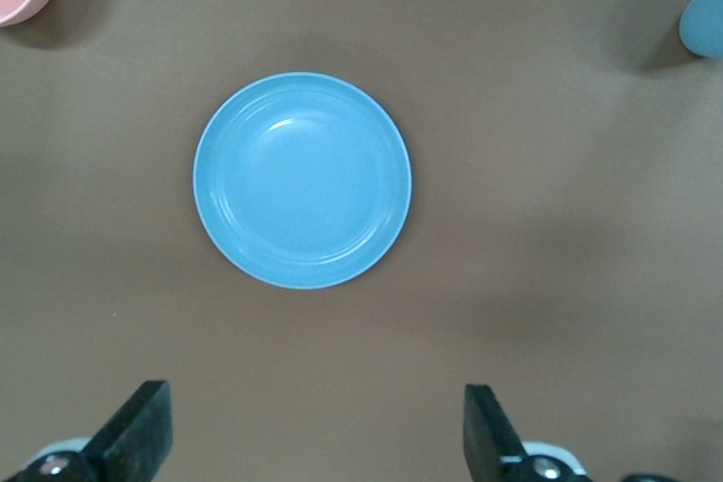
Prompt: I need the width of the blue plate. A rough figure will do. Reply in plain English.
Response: It's about 0.20m across.

